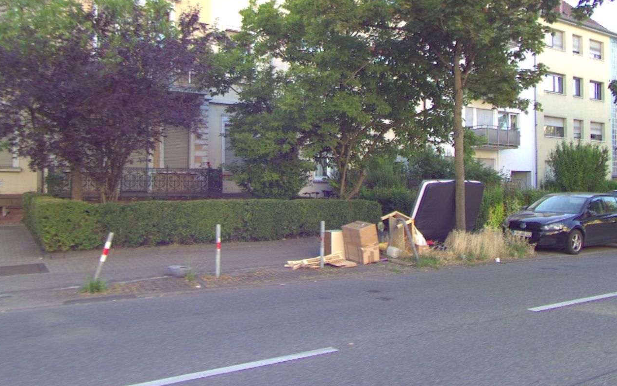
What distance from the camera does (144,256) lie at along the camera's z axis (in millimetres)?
9930

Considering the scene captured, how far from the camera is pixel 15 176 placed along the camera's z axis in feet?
49.9

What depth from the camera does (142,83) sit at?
9.70 metres

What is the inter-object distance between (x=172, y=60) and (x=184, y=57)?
1.26ft

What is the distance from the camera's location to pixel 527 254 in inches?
461

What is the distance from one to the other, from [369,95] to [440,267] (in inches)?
196

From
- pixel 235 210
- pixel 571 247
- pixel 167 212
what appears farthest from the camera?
pixel 571 247

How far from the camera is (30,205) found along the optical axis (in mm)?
9992

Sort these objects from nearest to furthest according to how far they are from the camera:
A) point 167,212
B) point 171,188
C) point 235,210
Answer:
point 167,212 < point 235,210 < point 171,188

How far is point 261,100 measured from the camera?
16.5 metres

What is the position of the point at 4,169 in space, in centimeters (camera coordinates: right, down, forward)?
(-1017, -73, 1497)

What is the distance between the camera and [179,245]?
10927mm

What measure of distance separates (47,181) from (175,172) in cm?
433

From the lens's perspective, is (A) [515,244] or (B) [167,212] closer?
(B) [167,212]

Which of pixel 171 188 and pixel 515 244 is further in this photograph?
pixel 171 188

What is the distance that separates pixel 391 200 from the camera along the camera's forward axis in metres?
16.7

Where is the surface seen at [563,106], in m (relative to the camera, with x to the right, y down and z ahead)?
(16.73, -5.55, 33.45)

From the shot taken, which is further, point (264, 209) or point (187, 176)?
point (187, 176)

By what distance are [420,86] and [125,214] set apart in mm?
8649

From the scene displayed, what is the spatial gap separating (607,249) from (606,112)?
28.4m

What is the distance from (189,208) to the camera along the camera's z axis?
1099cm

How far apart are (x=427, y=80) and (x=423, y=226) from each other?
163 inches

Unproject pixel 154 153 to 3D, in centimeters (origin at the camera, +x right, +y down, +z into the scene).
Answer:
(-560, -136, 1680)
